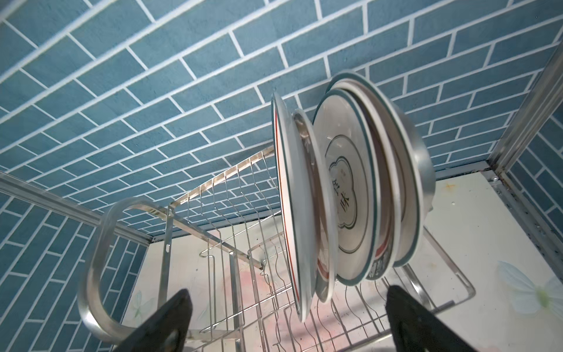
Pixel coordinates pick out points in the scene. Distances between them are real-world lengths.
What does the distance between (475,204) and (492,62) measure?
0.963 feet

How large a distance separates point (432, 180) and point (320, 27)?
0.26m

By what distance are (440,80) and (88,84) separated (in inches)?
24.47

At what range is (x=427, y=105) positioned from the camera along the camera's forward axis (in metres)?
0.40

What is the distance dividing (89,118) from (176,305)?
489mm

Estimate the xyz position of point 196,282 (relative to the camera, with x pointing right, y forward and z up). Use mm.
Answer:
(-276, 621, -295)

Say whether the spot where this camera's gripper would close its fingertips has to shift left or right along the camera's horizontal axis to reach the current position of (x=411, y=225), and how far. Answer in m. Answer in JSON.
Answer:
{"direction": "right", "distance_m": 0.091}

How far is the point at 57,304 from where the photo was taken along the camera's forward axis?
0.56 meters

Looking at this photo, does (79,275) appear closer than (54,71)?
No

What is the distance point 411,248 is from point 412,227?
20mm

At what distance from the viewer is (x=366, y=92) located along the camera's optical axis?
0.16 meters

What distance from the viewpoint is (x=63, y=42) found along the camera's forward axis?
29.3 centimetres

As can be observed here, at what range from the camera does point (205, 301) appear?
577mm

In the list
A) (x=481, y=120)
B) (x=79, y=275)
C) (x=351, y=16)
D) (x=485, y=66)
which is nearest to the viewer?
(x=351, y=16)

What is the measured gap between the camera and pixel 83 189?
0.56m

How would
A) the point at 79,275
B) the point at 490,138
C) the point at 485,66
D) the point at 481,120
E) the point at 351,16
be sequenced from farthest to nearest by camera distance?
the point at 79,275 > the point at 490,138 > the point at 481,120 > the point at 485,66 > the point at 351,16

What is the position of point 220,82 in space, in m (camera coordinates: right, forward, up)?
(-0.111, 0.346, 0.162)

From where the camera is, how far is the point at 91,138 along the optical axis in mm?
426

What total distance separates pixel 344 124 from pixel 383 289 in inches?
16.54

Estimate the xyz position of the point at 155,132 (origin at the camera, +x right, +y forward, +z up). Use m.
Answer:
(-0.276, 0.423, 0.099)

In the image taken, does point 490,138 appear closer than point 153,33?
No

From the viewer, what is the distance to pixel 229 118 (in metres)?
0.40

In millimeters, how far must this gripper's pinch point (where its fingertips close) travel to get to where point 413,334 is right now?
53

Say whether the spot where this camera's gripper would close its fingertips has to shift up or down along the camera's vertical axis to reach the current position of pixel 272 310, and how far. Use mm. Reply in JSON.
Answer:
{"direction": "down", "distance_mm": 253}

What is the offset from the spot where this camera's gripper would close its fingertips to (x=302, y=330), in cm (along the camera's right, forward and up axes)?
(4.2, 36.2, -27.0)

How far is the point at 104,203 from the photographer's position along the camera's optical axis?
0.62 metres

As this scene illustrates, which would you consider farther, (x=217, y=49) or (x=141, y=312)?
(x=141, y=312)
